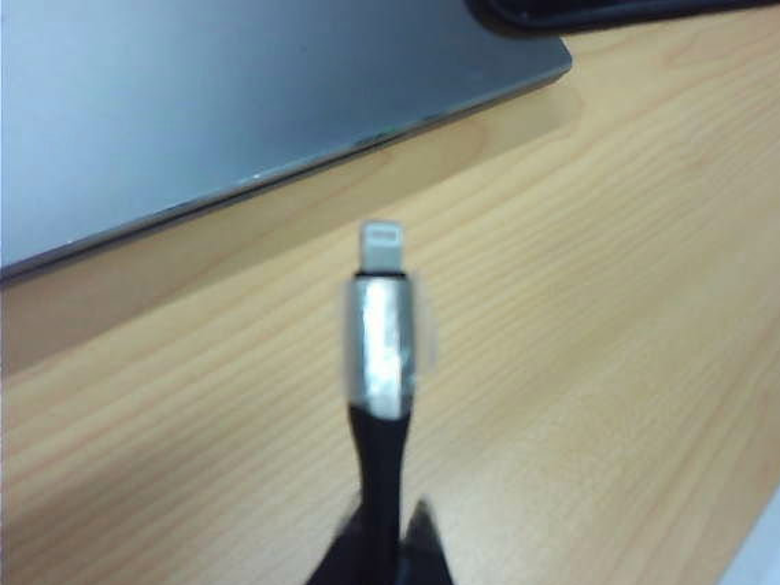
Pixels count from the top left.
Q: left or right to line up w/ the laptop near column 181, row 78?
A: Left
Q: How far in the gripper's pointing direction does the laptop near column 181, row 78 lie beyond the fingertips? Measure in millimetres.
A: 111 mm
